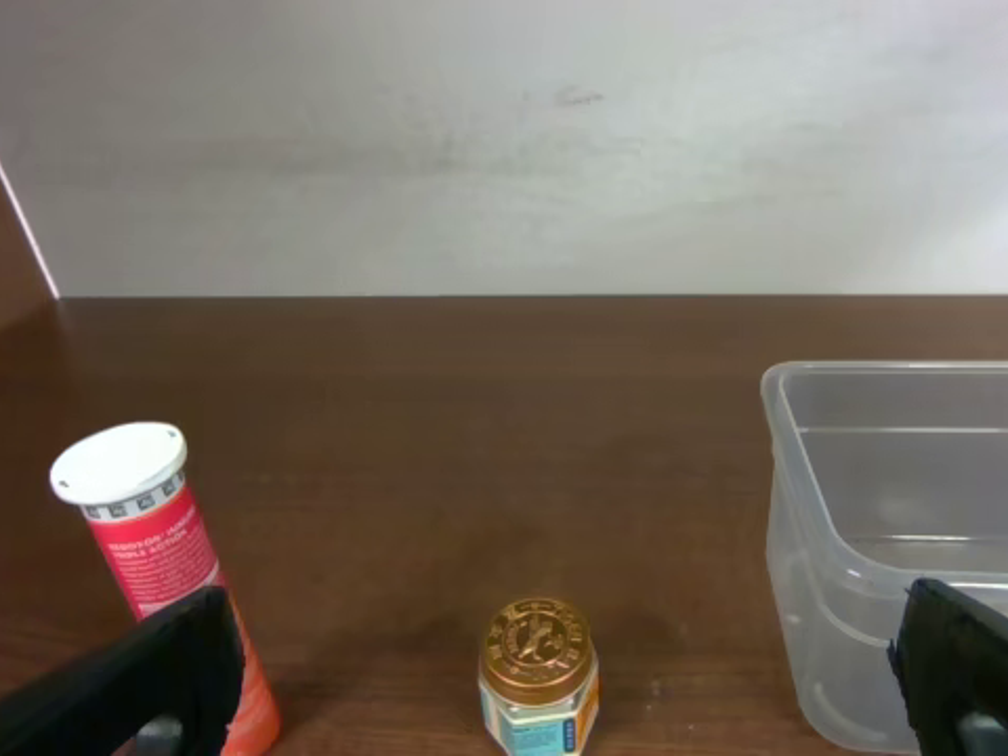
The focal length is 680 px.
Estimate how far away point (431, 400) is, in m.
0.490
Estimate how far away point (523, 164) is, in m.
0.596
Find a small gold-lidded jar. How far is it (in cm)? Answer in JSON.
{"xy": [538, 654], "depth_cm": 23.8}
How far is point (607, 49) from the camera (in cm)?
54.5
